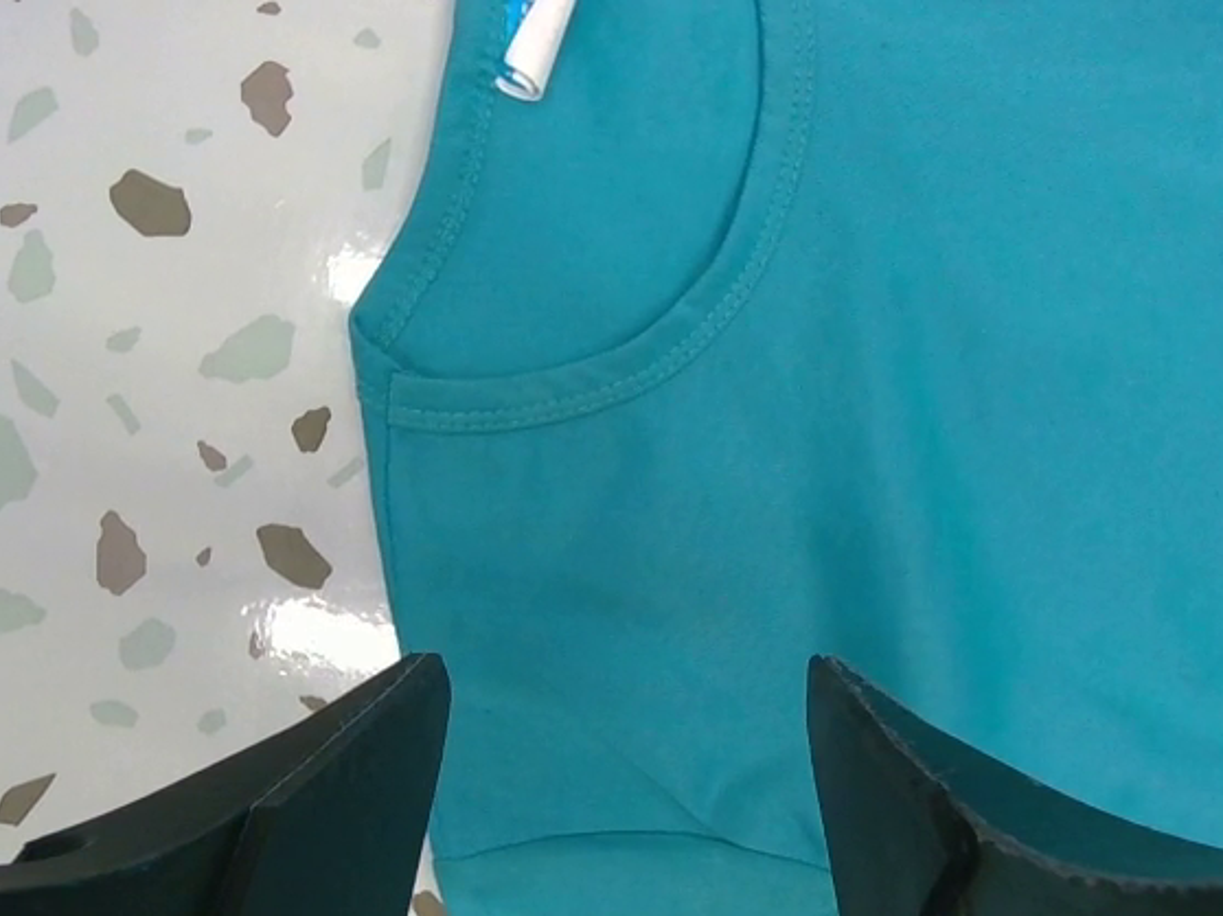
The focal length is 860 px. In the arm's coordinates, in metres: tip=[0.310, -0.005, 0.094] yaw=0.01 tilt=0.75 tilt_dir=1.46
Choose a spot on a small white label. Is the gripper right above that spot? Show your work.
Small white label: pixel (533, 53)
Spot straight below the gripper: (602, 594)
Gap right in the picture ~ -0.018 m
Gap up in the picture ~ 0.135 m
Picture right, in the arm's axes = (cos(yaw), sin(yaw)) = (cos(0.01), sin(0.01)) = (1.000, 0.010)
Picture up, in the arm's axes = (-sin(yaw), cos(yaw)) = (-0.010, 1.000)
Move = gap right * picture right + gap up * picture up = -0.018 * (1.000, 0.010) + 0.135 * (-0.010, 1.000) = (-0.019, 0.135) m
New position = tip + move = (0.310, -0.005) + (-0.019, 0.135) = (0.291, 0.130) m
Length of the move = sqrt((-0.019)**2 + 0.135**2) = 0.136 m
Lined up (within 0.02 m)? 0.136 >= 0.02, so no
